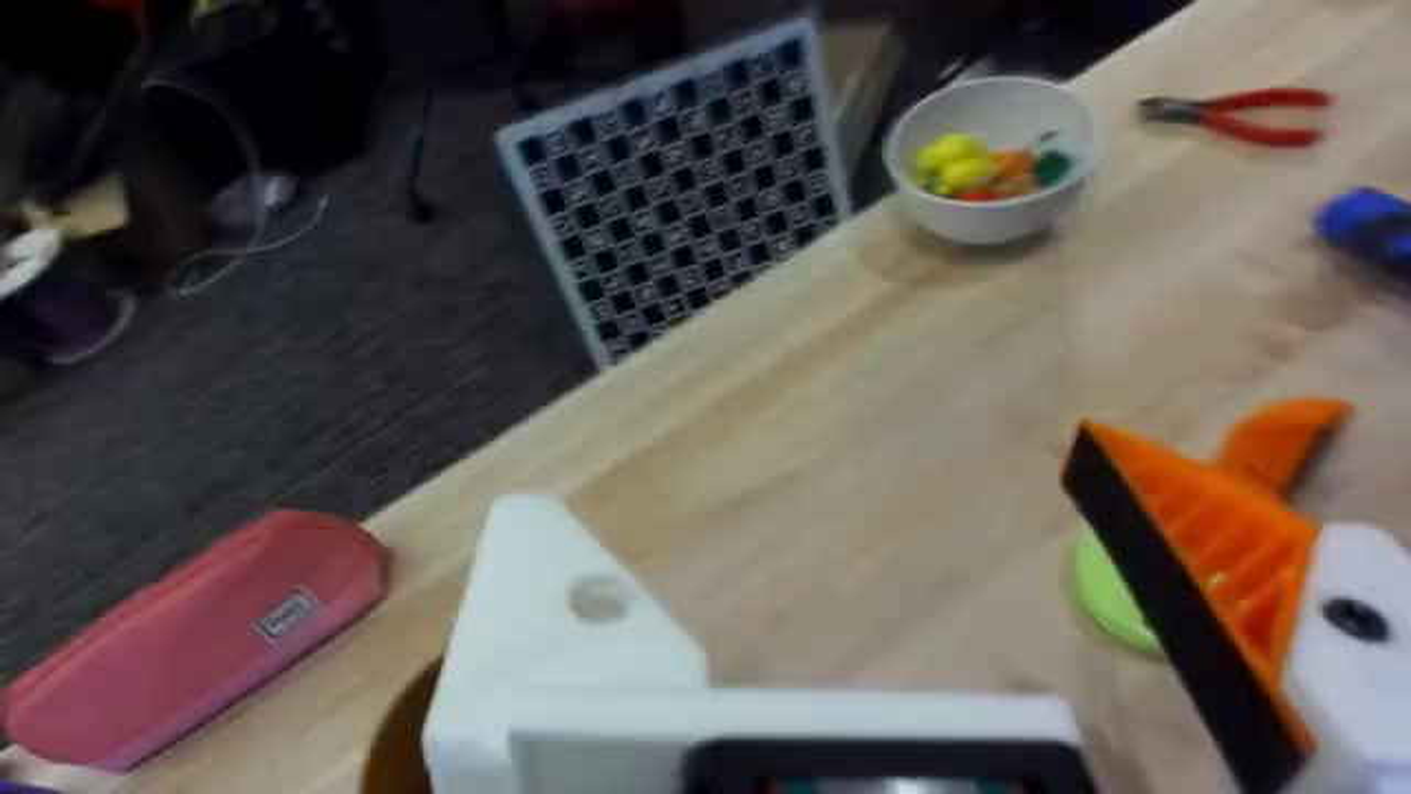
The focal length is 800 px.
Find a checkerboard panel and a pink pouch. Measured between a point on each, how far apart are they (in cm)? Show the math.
Checkerboard panel: at (671, 188), depth: about 164.6 cm
Pink pouch: at (188, 640), depth: about 51.6 cm
Gap in the image plane: about 65.4 cm
Depth gap = 164.6 - 51.6 = 113.0 cm
Straight-line distance = sqrt(gap in the image plane^2 + depth gap^2) = sqrt(65.4^2 + 113.0^2) = 130.6 cm
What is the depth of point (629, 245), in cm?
170.9
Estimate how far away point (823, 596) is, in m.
0.50
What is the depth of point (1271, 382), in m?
0.51
